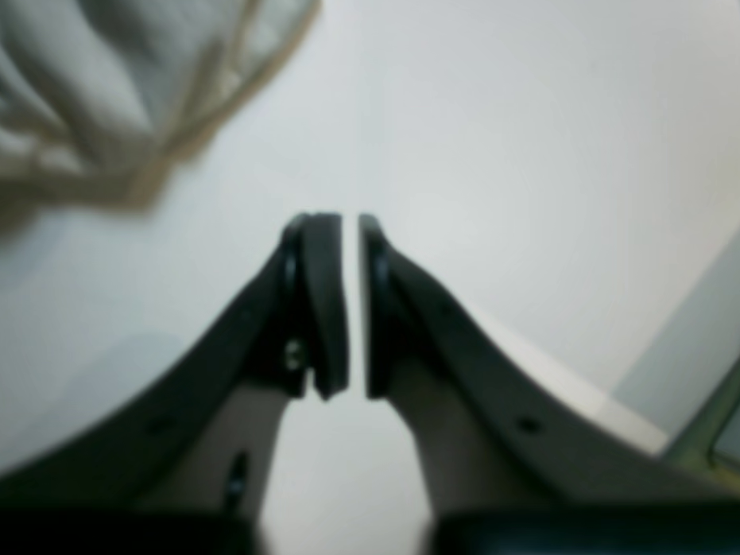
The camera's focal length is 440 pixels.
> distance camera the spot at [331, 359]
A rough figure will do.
The z-distance from the camera to the spot at [331, 359] is 10 cm.
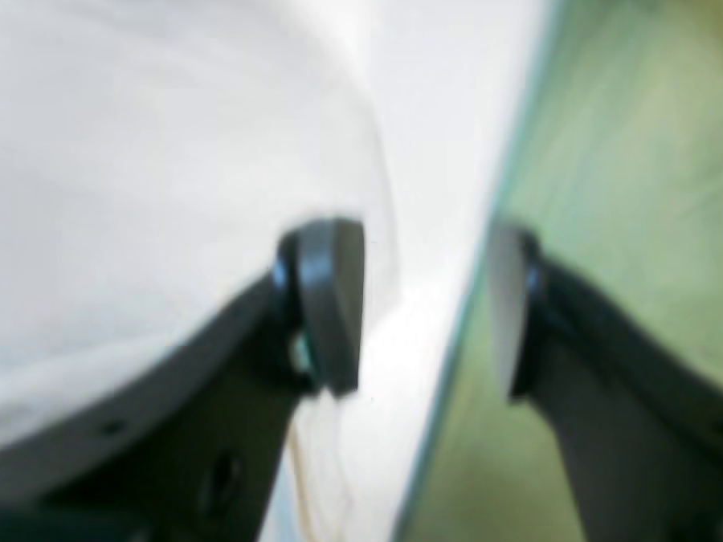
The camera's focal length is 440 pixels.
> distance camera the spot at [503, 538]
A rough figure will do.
The z-distance from the camera to the spot at [503, 538] is 34 cm.
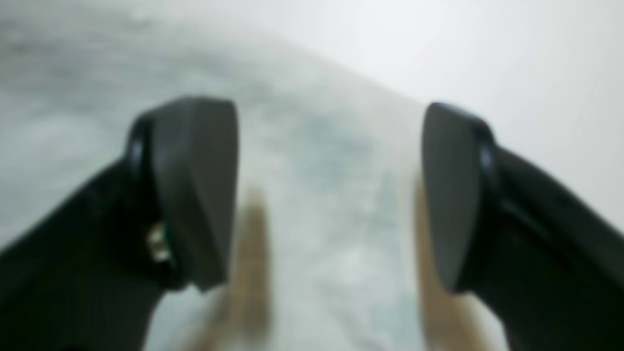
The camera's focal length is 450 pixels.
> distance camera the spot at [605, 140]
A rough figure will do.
The z-distance from the camera to the spot at [605, 140] is 14 cm.
